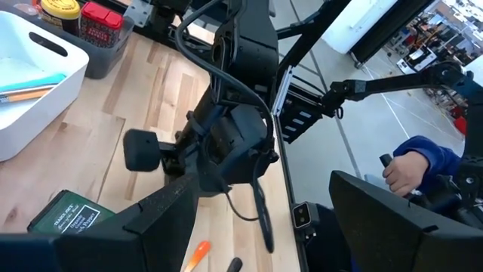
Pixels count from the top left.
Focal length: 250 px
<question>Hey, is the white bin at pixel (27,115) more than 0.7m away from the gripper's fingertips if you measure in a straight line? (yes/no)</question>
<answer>No</answer>
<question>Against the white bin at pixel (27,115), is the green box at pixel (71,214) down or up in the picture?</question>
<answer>Down</answer>
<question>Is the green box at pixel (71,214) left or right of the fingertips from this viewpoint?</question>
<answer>Left</answer>
